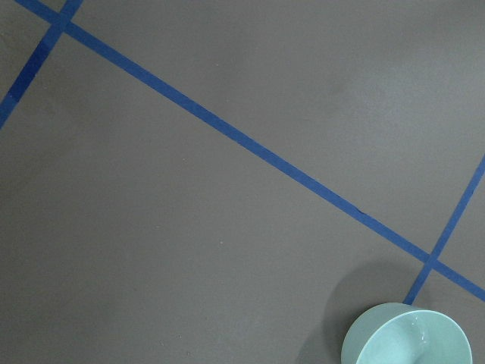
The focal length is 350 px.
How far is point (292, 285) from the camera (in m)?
0.326
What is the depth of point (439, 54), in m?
0.337
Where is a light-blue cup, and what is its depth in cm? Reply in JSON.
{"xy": [392, 333], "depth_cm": 34.4}
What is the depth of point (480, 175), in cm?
35.5
